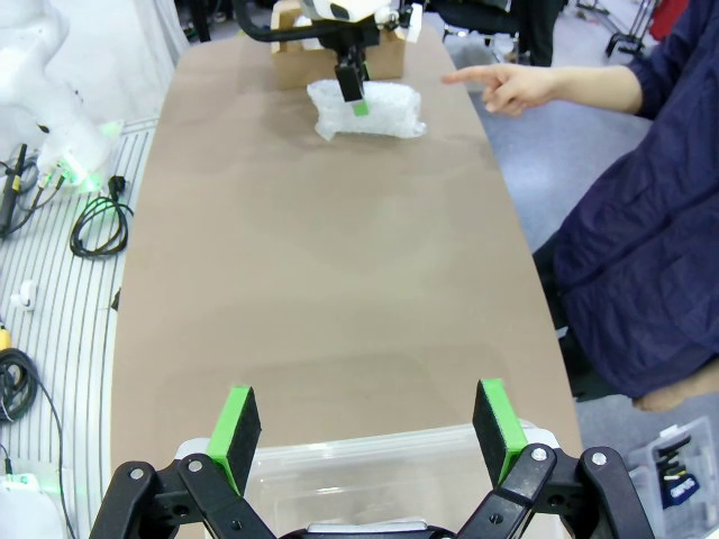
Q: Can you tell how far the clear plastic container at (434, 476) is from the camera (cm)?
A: 42.7 cm
